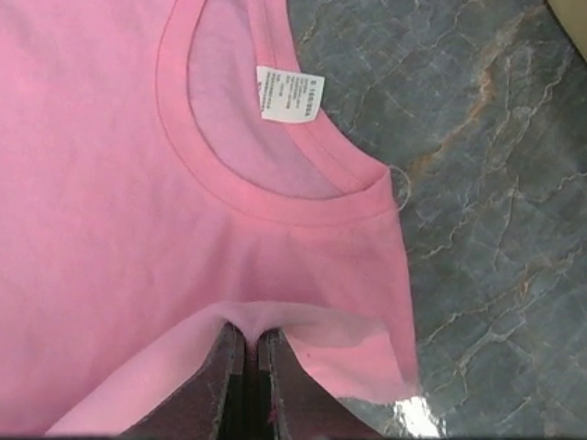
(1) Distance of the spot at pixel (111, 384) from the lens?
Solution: 11.3 inches.
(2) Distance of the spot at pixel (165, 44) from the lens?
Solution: 13.2 inches.
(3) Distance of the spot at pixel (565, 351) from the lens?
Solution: 11.8 inches.
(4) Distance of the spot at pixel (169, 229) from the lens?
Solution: 12.4 inches.
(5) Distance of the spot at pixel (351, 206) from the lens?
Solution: 11.9 inches.
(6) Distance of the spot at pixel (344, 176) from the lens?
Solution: 12.0 inches.
